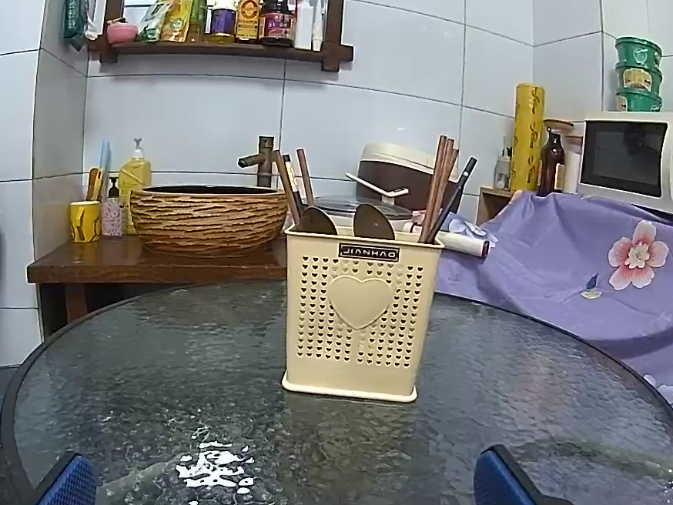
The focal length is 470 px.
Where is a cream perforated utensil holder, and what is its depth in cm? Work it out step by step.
Location: (357, 295)
Opposite edges: (288, 309), (428, 319)
Apparent span = sqrt((428 - 288)^2 + (319 - 309)^2) = 140 px
True span: about 13.0 cm
Distance = focal length * true span / apparent span = 470 * 13.0 / 140 = 43.6 cm
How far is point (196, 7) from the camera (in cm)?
111.3
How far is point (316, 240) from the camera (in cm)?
41.1
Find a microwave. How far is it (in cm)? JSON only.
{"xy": [648, 160], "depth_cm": 83.5}
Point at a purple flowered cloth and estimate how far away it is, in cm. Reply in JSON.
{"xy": [610, 261], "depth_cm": 87.4}
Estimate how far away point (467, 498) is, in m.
0.311
